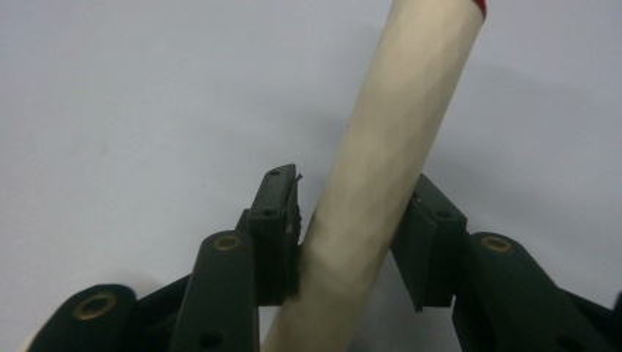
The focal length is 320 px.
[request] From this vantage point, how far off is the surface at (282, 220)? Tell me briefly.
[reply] Looks like 7.6 centimetres.
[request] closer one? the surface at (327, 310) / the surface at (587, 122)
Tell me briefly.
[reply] The closer one is the surface at (327, 310).
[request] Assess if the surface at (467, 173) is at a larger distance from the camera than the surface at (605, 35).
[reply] no
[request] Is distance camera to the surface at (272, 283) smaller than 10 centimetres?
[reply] yes
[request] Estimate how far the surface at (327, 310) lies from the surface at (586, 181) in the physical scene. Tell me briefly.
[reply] They're about 12.3 centimetres apart.
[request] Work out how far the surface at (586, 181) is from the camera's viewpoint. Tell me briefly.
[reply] Looks like 13.0 centimetres.
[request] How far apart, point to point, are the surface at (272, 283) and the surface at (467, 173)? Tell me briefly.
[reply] roughly 9.8 centimetres
